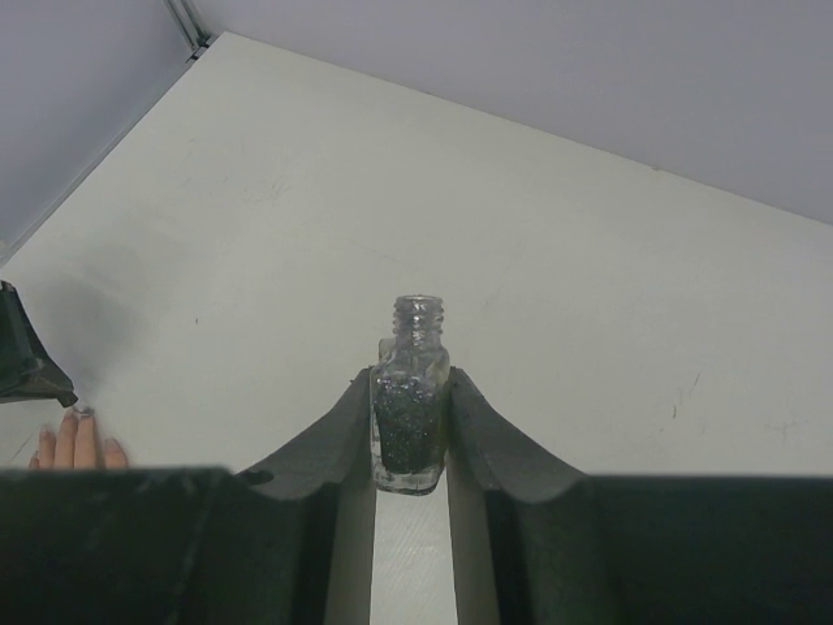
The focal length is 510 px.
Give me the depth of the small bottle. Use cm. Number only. 11.5
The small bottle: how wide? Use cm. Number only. 1.8
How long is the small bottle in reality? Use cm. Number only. 4.6
